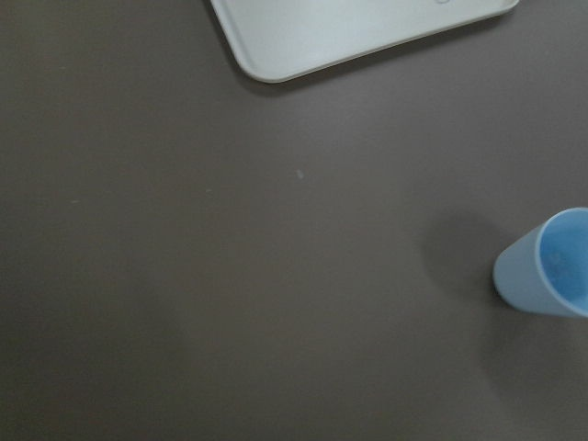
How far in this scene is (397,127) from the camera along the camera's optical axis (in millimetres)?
395

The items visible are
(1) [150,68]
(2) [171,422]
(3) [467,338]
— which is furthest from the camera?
(1) [150,68]

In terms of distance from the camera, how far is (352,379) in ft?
1.095

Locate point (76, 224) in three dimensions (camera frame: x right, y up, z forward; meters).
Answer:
(-0.181, -0.001, 0.355)

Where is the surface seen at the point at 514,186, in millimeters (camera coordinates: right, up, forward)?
(198, 32, 385)

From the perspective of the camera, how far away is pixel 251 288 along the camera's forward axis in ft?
1.142

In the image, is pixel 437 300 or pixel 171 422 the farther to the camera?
pixel 437 300

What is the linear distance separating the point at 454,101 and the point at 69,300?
38.0 cm

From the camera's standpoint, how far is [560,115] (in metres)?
0.408

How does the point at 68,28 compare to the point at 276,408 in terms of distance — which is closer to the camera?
the point at 276,408

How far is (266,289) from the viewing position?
1.144 ft

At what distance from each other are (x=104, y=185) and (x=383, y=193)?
0.792 ft

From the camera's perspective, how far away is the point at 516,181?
38.6 centimetres

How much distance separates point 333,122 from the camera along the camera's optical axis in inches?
15.46

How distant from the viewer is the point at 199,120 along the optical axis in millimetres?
386

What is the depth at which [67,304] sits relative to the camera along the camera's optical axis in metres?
0.337

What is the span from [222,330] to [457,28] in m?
0.369

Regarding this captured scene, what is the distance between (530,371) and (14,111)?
49.2cm

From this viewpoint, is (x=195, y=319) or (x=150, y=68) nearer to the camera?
(x=195, y=319)

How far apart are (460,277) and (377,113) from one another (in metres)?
0.165

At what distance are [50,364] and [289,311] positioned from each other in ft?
0.612

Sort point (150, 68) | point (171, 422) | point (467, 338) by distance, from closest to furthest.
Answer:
point (171, 422)
point (467, 338)
point (150, 68)

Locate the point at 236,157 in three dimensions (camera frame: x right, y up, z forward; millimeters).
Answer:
(-51, 58, 379)
